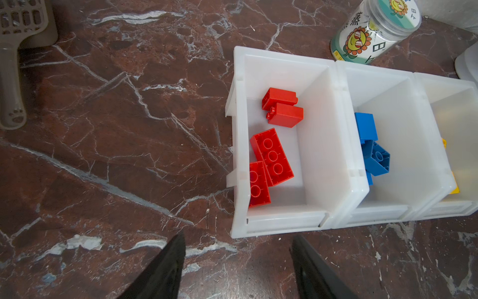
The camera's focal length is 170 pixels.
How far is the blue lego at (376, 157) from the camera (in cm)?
22.5
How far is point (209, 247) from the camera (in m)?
0.197
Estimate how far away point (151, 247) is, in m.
0.185
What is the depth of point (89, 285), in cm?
16.7
